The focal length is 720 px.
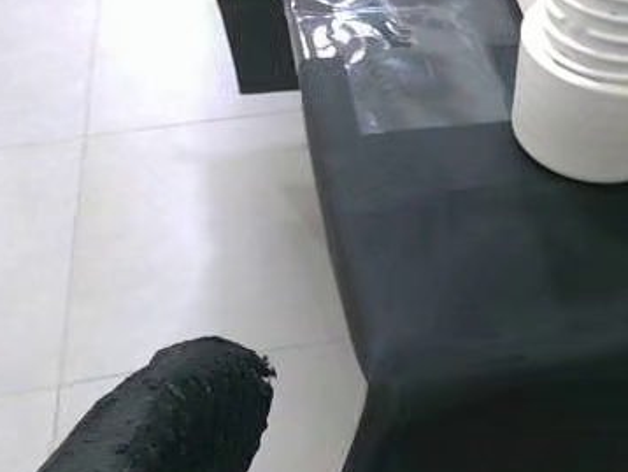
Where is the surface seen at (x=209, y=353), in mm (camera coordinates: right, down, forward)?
(-13, 14, 88)

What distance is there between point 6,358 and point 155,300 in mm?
199

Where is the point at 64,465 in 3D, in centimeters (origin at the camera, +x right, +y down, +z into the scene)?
(-2.3, 2.1, 6.7)

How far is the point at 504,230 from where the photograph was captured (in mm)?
207

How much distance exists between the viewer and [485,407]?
0.593 feet

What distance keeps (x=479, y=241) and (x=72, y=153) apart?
1.100 metres

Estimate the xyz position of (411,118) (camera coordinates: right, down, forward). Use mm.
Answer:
(33, -40, 246)

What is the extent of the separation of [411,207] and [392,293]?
3.3 centimetres

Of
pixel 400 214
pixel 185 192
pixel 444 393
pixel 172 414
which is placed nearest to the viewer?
pixel 172 414

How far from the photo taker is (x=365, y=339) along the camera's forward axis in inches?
7.52

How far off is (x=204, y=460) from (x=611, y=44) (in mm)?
165

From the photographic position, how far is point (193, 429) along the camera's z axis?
78 mm

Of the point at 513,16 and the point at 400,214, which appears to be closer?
the point at 400,214

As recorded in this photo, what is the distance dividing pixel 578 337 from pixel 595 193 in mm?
55

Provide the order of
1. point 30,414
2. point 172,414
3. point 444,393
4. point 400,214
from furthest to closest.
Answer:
point 30,414 > point 400,214 > point 444,393 > point 172,414

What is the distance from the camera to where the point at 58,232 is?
1105mm

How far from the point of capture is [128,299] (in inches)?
40.13

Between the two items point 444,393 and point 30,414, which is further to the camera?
point 30,414

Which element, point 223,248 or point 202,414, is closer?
point 202,414

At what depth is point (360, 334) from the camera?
0.195 m

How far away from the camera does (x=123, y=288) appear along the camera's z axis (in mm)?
1031

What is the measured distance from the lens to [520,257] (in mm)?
200

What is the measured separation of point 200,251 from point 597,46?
90.6cm
